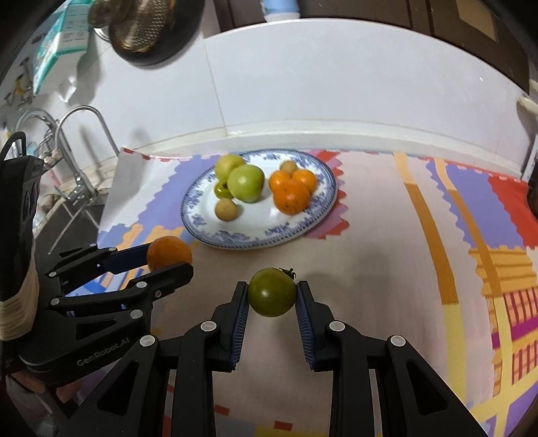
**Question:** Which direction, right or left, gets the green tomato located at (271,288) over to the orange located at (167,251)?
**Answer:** left

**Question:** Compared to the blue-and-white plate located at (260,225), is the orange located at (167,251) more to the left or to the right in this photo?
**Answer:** left

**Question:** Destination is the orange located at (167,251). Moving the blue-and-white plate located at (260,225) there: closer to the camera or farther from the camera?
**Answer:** closer

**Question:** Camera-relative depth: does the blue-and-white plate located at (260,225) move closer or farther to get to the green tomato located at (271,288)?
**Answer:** closer

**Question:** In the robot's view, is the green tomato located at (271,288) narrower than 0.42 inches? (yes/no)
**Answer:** no

